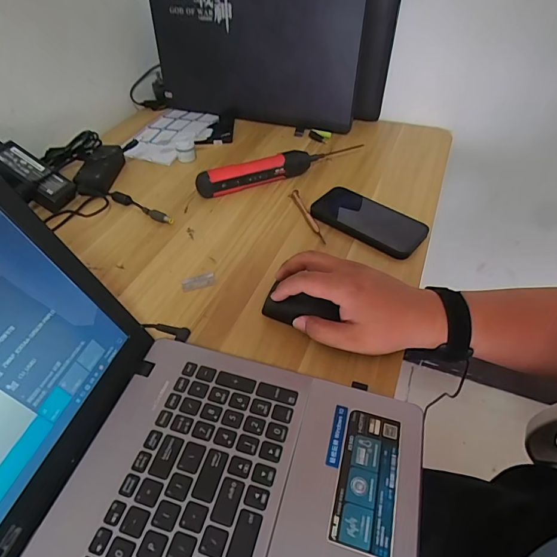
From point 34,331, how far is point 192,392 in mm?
131

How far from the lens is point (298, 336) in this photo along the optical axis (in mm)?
400

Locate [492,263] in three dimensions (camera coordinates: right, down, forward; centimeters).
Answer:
(46.2, -3.3, 83.5)

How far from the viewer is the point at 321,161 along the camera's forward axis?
0.619 meters

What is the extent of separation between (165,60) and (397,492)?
771 millimetres

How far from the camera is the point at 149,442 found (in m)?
0.305

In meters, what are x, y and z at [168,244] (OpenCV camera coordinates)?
(-0.143, -0.045, 0.503)

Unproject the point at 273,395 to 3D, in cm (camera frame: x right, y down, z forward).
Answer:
(-0.4, 10.1, 33.3)

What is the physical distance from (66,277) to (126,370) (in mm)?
97

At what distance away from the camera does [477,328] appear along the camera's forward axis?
1.198 ft

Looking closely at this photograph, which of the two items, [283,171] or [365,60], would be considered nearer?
[283,171]

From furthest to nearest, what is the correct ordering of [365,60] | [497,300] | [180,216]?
1. [365,60]
2. [180,216]
3. [497,300]

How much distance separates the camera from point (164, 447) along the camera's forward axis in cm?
30.3

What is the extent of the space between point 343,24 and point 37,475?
68.4 cm

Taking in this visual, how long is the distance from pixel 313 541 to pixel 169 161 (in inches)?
22.34

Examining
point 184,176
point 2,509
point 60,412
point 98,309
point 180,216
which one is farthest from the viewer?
point 184,176

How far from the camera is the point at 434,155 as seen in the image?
641 millimetres

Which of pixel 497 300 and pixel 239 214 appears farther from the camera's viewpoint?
pixel 239 214

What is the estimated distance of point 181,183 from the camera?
0.596 meters

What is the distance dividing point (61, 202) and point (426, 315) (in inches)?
19.62

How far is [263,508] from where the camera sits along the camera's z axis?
0.274 m

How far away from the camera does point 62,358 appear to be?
0.303 m

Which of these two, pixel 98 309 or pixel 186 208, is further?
pixel 186 208
